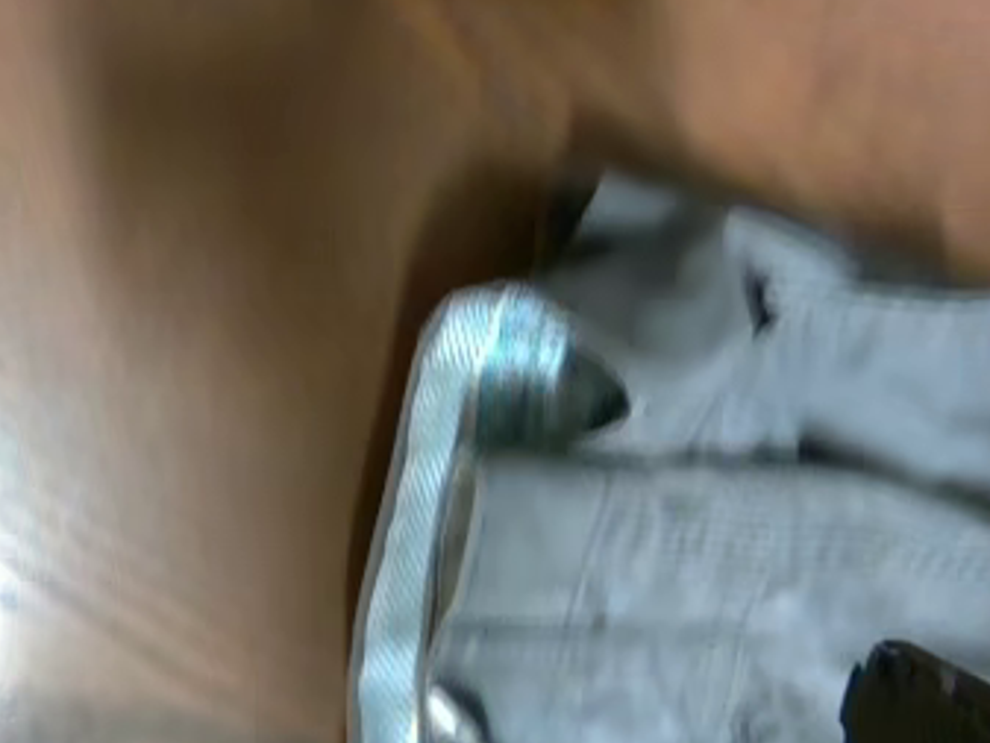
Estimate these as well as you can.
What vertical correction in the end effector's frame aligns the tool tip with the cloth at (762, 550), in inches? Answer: Move the gripper 3.8 in down.
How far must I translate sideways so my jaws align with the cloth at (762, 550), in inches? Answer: Looks like 4.1 in right.
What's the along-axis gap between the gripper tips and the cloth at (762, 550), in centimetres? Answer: The cloth at (762, 550): 14.9 cm.
